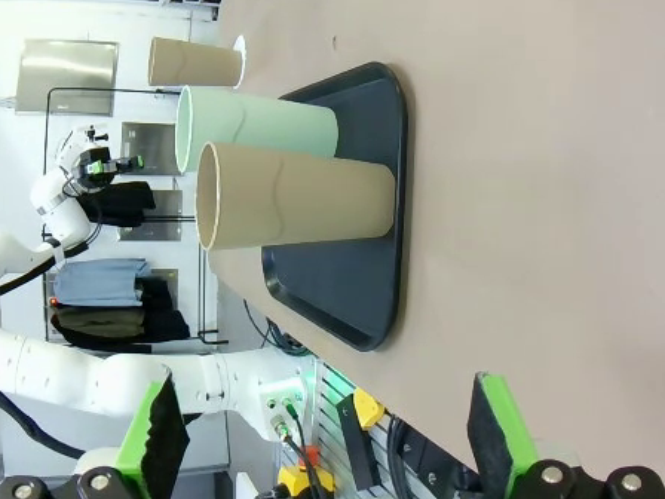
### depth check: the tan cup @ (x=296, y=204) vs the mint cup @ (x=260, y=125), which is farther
The more distant is the mint cup.

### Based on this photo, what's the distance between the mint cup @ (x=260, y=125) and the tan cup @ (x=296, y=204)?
My estimate is 13.9cm.

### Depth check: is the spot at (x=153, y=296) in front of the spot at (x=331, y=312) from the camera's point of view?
no

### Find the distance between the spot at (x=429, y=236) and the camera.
41.9cm, roughly.

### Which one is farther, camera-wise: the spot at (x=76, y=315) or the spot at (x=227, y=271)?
the spot at (x=76, y=315)

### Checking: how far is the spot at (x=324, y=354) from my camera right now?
It's 59.4cm away.

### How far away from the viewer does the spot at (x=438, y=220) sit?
Around 40.6cm.

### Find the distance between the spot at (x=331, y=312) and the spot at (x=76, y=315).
Straight line: 373.3cm.

